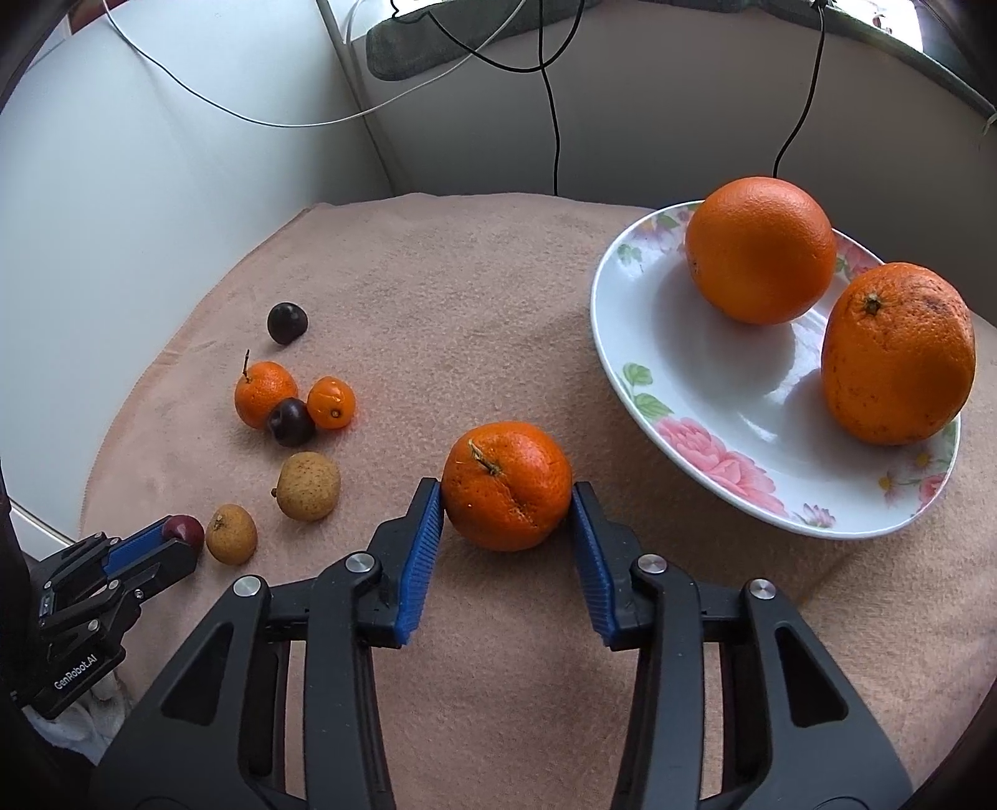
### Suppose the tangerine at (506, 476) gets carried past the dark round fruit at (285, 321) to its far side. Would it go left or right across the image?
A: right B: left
B

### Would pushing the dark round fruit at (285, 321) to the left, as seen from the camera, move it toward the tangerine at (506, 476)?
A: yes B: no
B

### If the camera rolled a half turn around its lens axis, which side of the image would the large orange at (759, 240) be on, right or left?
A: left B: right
A

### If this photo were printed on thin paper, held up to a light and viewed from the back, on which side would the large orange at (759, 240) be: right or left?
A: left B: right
A

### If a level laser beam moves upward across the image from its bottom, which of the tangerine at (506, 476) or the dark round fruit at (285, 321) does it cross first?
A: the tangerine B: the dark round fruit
A

